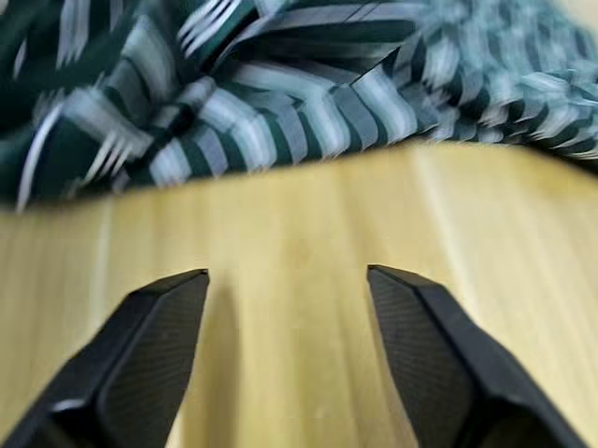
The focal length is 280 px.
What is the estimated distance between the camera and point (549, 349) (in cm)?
13.8

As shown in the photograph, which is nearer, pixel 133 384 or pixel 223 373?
pixel 133 384

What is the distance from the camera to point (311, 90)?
0.534ft

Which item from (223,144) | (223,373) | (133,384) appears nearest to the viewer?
(133,384)

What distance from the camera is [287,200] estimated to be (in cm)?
14.6

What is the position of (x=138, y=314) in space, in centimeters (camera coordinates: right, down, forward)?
(-3.6, 1.7, 6.5)

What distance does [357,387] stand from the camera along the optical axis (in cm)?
11.8

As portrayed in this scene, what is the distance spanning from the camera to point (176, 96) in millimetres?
145

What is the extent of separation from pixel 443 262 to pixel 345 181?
6.7 centimetres

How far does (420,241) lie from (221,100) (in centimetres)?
12.9

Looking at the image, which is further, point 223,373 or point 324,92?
point 324,92

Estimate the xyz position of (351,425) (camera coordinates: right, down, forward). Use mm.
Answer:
(21, 73, 112)

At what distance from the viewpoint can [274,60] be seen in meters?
0.159

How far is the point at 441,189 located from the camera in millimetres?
165

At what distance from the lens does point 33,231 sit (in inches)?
4.87

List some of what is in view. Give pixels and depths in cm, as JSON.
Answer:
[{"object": "striped cloth", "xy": [281, 104], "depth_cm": 15.8}]

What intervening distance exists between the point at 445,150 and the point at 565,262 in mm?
93

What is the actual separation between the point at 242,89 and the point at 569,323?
0.700ft
